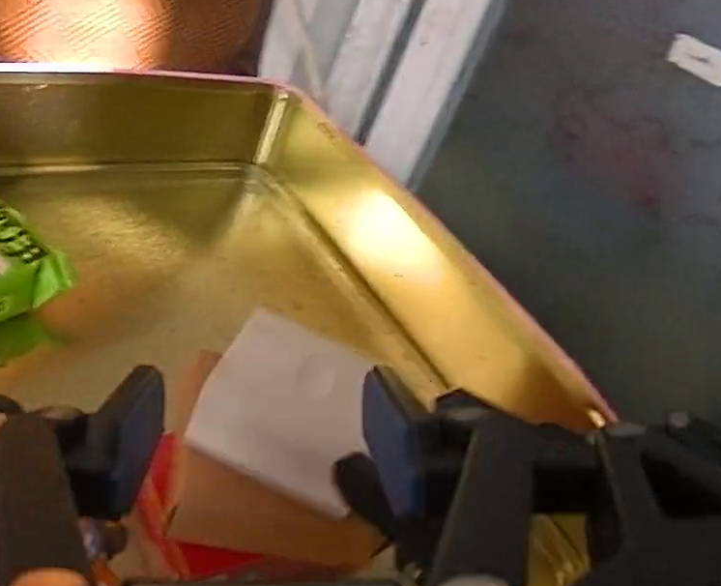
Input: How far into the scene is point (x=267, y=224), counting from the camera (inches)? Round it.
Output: 15 in
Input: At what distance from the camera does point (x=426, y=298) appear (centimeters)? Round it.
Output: 33 cm
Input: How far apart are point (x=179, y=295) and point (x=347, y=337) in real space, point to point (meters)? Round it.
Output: 0.08 m
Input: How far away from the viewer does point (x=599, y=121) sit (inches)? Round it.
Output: 16 in
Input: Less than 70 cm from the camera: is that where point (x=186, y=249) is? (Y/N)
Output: Y
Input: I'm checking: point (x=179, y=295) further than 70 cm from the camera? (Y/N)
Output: N
